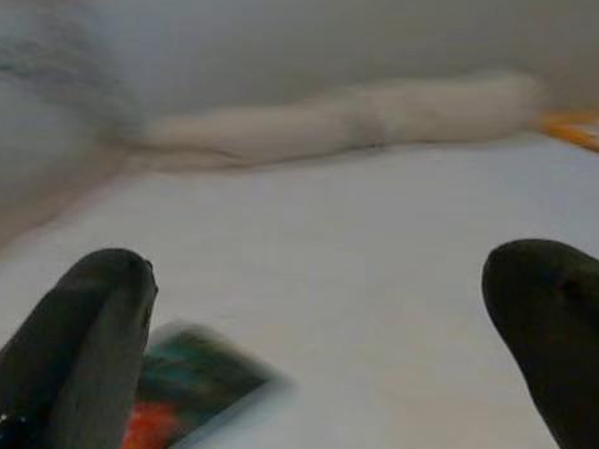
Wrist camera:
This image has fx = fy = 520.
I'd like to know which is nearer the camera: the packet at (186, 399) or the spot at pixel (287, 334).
The packet at (186, 399)
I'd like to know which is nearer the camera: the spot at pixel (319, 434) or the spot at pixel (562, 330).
The spot at pixel (562, 330)
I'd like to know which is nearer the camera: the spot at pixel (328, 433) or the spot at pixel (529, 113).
The spot at pixel (328, 433)
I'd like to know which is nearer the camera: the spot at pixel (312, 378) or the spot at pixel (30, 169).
The spot at pixel (312, 378)
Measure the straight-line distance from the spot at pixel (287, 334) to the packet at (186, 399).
11.9 centimetres
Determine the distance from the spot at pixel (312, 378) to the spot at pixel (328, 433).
6.2 centimetres
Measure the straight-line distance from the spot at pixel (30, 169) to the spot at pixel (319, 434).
80.8 centimetres
